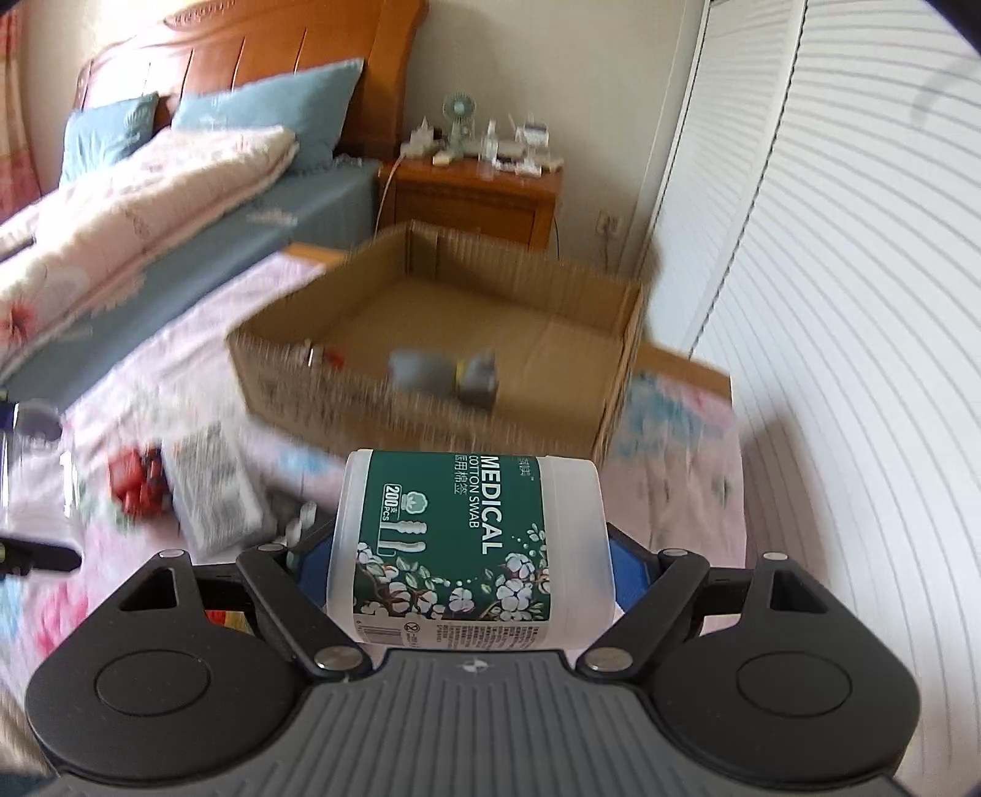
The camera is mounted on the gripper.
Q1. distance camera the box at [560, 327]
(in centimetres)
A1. 42.9 cm.

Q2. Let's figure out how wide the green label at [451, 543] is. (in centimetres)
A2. 4.7 cm.

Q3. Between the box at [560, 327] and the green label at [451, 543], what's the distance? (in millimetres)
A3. 351 mm.

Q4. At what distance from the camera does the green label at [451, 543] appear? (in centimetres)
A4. 11.2 cm.

